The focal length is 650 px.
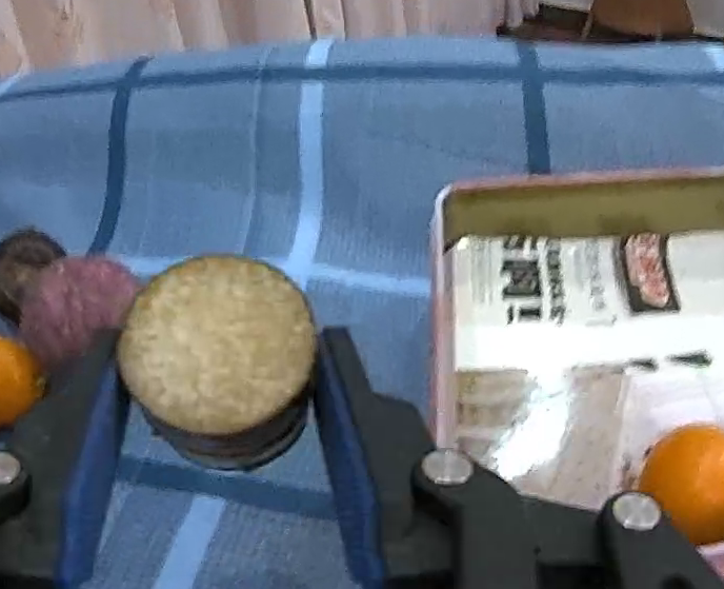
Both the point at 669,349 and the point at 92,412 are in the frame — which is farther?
the point at 669,349

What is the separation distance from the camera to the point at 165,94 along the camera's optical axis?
30.7 centimetres

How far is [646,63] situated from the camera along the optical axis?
0.908 ft

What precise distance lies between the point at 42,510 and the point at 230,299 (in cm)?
5.0

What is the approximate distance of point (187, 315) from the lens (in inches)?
4.22

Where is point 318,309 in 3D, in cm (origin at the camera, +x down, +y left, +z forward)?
(0.6, 1.7, 25.4)

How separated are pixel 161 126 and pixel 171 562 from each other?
0.706 feet

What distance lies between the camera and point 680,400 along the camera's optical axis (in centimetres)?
20.4

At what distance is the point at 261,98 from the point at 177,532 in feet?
0.667

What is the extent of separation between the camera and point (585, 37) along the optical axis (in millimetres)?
1906

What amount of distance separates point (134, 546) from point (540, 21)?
2.487 metres

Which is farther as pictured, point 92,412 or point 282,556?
point 282,556

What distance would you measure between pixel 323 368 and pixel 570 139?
0.207 metres

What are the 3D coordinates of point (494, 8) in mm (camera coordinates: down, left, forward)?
(-987, -513, 2129)

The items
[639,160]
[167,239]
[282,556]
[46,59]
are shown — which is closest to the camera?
[282,556]

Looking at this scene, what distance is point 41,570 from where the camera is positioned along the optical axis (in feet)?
0.212

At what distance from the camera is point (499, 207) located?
0.241 meters

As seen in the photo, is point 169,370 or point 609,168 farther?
point 609,168

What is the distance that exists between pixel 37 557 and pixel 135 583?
0.394 feet

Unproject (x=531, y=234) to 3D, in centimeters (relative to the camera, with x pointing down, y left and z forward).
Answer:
(-2.2, -6.8, 25.2)

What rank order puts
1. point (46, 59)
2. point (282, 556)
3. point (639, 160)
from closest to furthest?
point (282, 556) → point (639, 160) → point (46, 59)

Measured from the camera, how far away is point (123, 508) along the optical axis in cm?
19.1

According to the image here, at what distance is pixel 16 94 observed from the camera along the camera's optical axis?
1.080 ft
